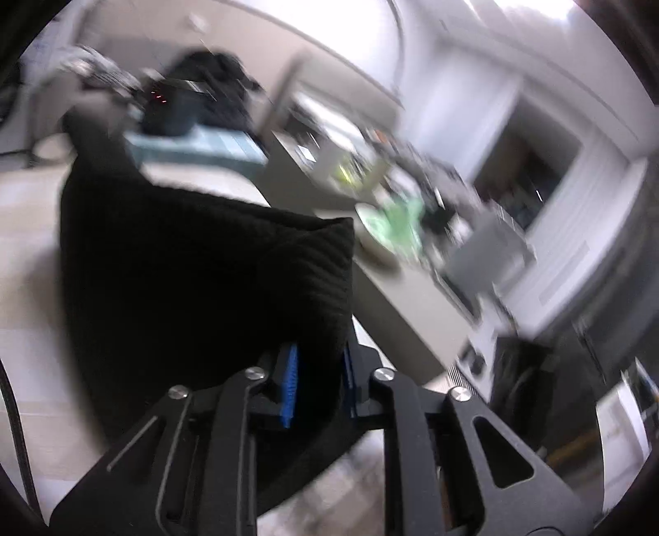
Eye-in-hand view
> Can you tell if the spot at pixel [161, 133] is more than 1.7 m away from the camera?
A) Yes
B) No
B)
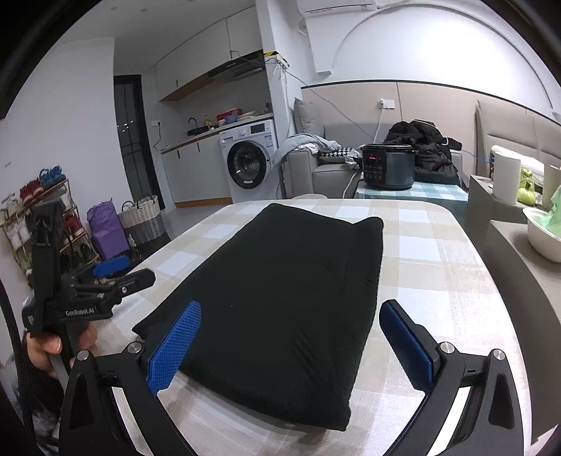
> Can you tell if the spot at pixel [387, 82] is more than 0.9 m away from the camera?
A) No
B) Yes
B)
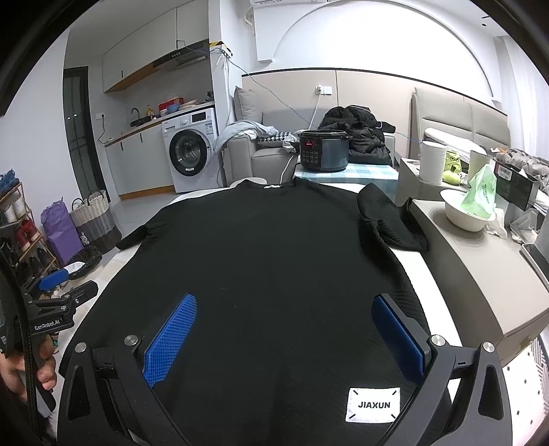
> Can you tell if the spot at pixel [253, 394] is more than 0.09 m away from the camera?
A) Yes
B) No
A)
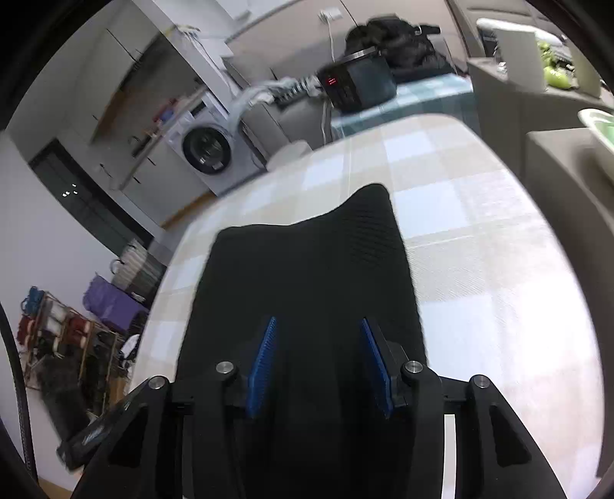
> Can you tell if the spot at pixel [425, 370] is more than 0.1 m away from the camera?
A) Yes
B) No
B)
